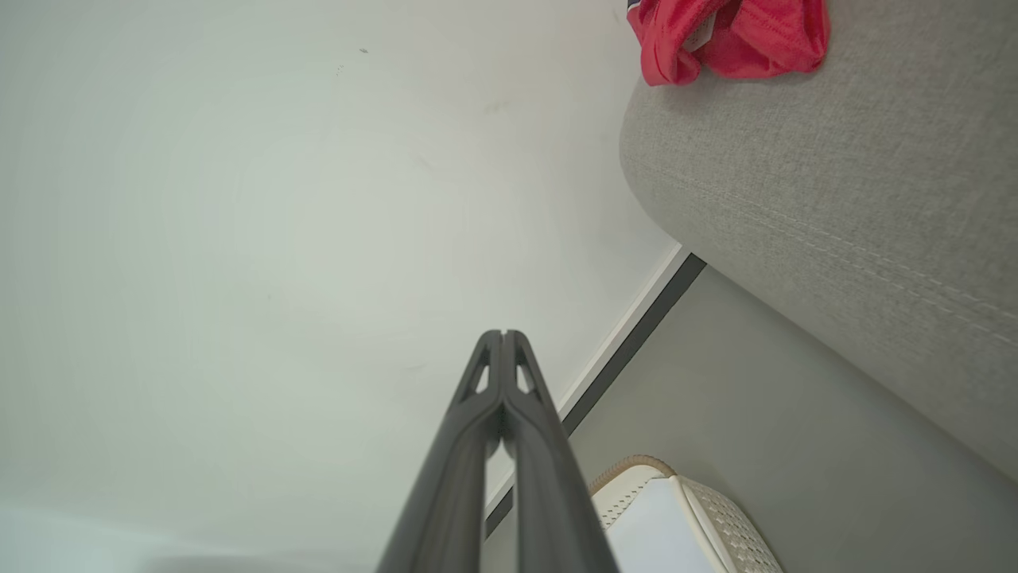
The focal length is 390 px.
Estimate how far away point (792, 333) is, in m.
0.499
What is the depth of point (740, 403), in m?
0.530
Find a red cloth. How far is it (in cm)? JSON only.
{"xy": [768, 40], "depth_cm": 19.1}
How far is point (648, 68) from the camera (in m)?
0.261
